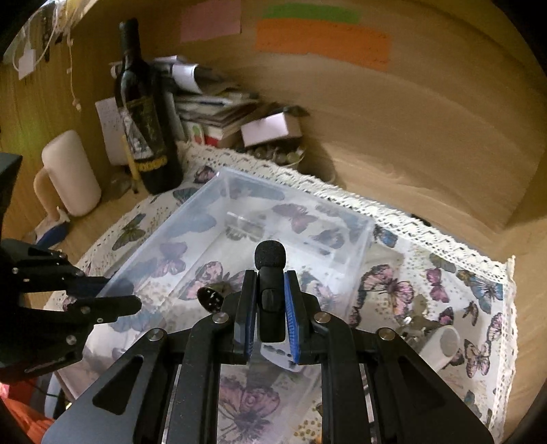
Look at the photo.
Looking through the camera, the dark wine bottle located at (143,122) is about 222 mm away.
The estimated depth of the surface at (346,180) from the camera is 342 mm.
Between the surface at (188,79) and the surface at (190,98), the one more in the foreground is the surface at (188,79).
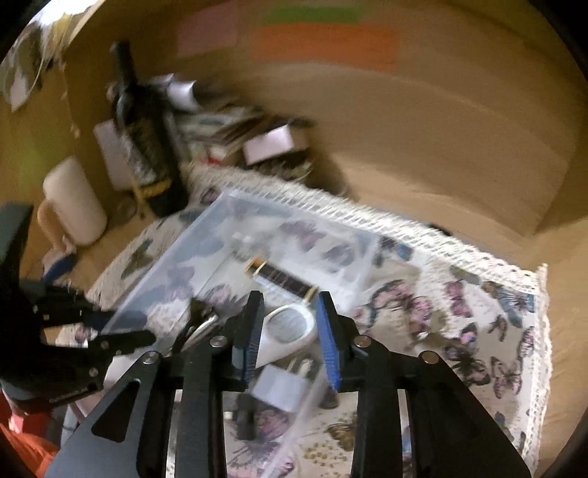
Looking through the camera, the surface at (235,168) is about 302 mm away.
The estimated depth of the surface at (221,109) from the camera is 291 mm.
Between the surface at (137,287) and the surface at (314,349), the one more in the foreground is the surface at (137,287).
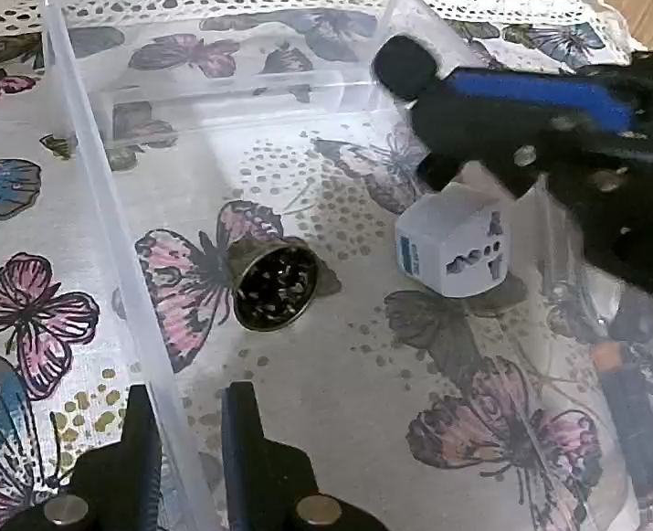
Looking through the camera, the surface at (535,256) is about 262 mm away.
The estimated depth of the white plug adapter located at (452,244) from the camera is 196 mm.
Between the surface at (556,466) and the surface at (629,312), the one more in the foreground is the surface at (556,466).
